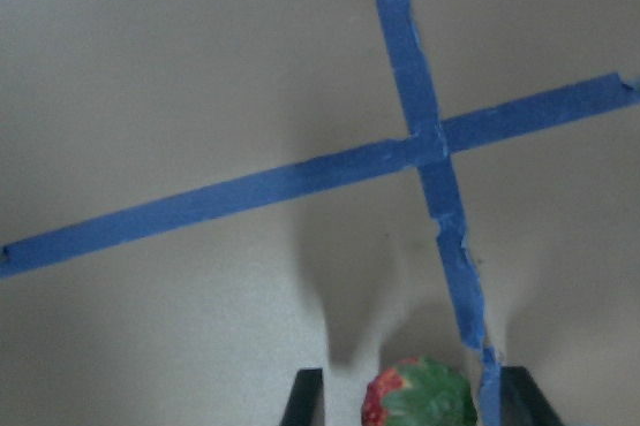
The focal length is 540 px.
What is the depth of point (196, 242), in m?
0.161
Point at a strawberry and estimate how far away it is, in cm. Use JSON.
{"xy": [419, 413], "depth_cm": 14.5}
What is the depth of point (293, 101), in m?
0.153
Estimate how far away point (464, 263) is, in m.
0.155
